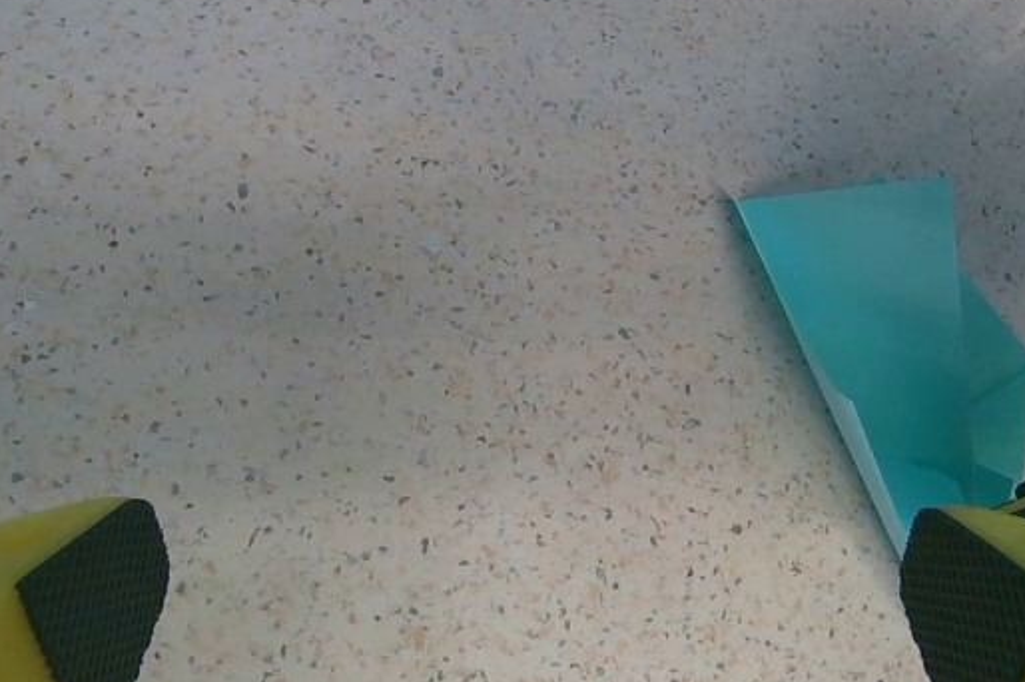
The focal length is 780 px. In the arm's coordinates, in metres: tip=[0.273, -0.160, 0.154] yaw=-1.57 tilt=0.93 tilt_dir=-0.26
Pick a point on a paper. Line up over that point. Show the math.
Paper: pixel (928, 381)
Spot straight below the gripper: (370, 574)
Offset right in the image ≈ 0.202 m
Offset up in the image ≈ 0.070 m
Image right, in the arm's axes = (cos(yaw), sin(yaw)) = (cos(-1.57), sin(-1.57)) = (0.001, -1.000)
Image up, in the arm's axes = (-sin(yaw), cos(yaw)) = (1.000, 0.001)
Move = offset right × image right + offset up × image up = 0.202 × (0.001, -1.000) + 0.070 × (1.000, 0.001) = (0.070, -0.202) m
Goal = tip + move = (0.273, -0.160) + (0.070, -0.202) = (0.343, -0.362) m
Length of the move = √(0.070² + (-0.202)²) = 0.214 m
Lined up to begin with (within 0.02 m)? 0.214 ≥ 0.02, so no
